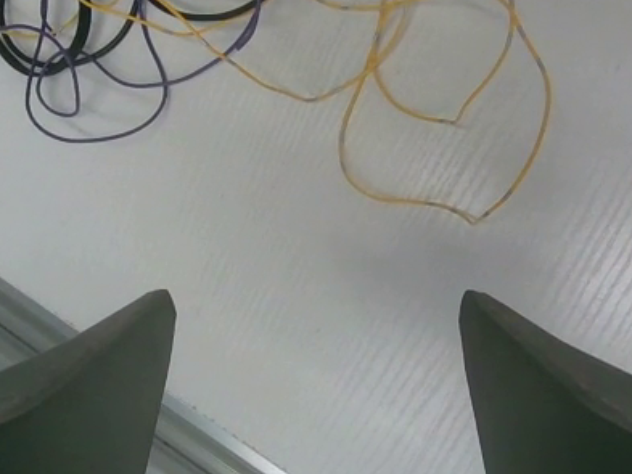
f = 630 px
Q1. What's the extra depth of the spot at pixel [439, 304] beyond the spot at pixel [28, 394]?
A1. It's 0.190 m farther away.

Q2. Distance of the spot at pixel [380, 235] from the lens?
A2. 0.283 m or so.

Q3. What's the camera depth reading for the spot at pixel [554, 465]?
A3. It's roughly 0.092 m from the lens.

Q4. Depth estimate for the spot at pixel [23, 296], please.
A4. It's 0.343 m away.

